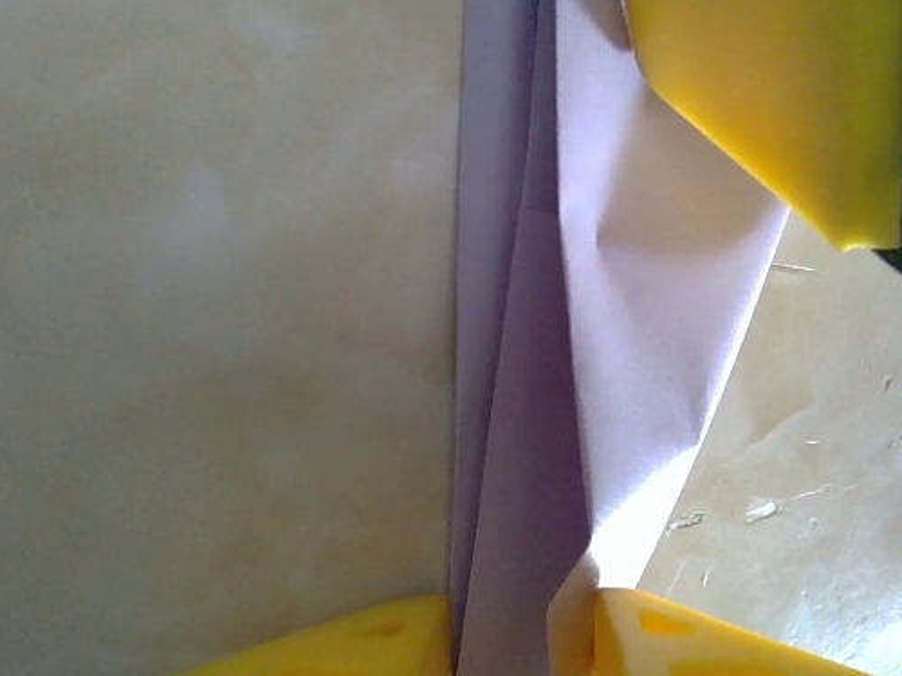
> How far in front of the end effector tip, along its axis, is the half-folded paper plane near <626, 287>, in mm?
20 mm
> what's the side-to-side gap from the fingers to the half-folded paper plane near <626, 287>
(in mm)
14 mm right
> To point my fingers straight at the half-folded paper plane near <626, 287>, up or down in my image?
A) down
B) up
B) up
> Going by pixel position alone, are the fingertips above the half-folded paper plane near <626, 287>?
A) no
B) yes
A) no
